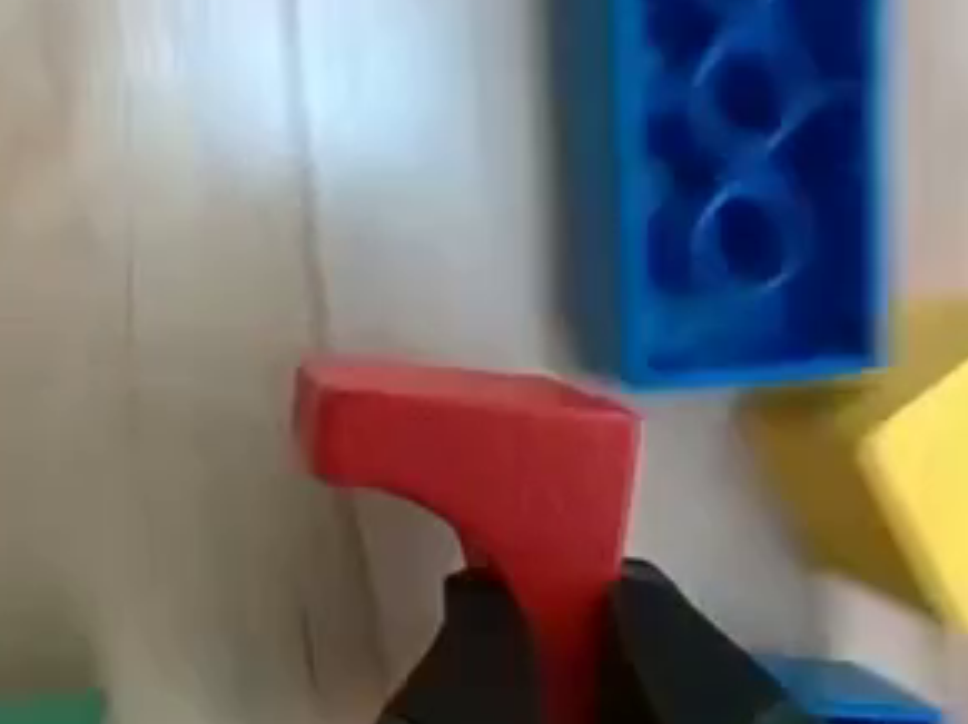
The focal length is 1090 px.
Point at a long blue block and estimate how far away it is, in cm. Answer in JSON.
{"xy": [726, 101], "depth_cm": 12.2}
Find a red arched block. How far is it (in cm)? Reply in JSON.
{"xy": [475, 462], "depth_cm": 9.6}
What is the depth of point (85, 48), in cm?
12.5
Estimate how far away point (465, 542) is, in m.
0.099
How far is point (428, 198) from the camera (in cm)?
13.6
